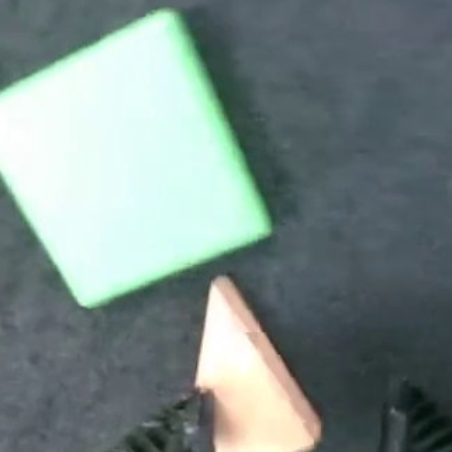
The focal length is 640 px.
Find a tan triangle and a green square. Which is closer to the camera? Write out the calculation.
Tan triangle: pixel (265, 420), depth ~ 12.3 cm
Green square: pixel (111, 145), depth ~ 9.8 cm
Depths: 9.8 < 12.3
Answer: green square
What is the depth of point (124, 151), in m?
0.098
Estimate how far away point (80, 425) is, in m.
0.131
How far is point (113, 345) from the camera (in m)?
0.123
